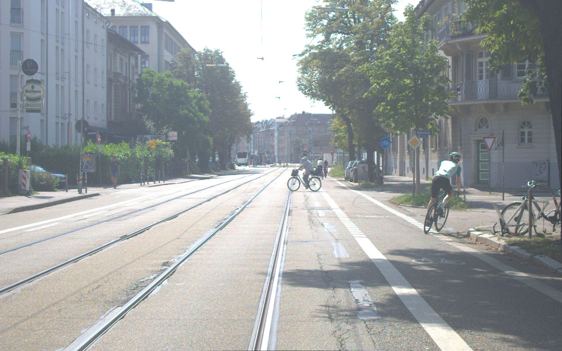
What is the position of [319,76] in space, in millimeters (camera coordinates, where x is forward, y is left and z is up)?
(65482, -2611, 6184)

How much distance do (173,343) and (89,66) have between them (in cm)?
7286

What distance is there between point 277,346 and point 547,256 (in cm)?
812

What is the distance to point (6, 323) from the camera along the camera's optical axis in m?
9.19

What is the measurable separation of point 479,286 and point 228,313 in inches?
152

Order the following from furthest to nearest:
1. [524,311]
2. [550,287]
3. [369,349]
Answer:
1. [550,287]
2. [524,311]
3. [369,349]

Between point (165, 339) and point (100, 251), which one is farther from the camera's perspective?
point (100, 251)

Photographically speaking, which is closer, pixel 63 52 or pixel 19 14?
pixel 19 14

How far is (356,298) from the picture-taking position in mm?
10905

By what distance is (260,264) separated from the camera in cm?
1473

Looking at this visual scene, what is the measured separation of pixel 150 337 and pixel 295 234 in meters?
12.4

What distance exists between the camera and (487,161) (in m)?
52.7

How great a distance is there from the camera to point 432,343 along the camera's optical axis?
826 cm

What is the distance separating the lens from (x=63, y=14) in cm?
7034

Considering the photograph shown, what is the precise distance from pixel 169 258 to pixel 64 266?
6.02 feet

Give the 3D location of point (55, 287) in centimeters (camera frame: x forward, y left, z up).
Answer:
(1179, 263, -136)

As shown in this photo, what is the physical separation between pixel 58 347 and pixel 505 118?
45189 millimetres

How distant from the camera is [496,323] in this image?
941 cm

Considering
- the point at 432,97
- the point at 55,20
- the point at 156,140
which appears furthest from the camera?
the point at 156,140

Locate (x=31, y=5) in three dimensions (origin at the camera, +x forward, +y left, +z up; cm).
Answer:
(6432, 1586, 1061)

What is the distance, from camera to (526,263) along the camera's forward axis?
1539 centimetres

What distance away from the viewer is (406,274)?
43.9 feet

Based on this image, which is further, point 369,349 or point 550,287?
point 550,287
